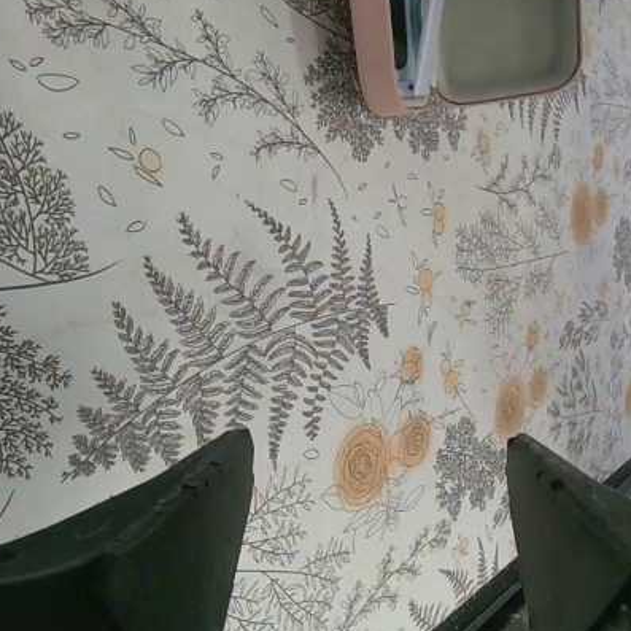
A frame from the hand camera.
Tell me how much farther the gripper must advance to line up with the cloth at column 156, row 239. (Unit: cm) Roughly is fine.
About 8 centimeters.
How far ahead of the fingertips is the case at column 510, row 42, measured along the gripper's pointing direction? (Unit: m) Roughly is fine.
About 0.19 meters.
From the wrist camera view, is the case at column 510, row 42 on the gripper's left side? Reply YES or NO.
NO.
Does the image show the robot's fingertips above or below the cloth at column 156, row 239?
Below.
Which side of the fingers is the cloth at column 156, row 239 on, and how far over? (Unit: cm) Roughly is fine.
Left by 7 centimeters.
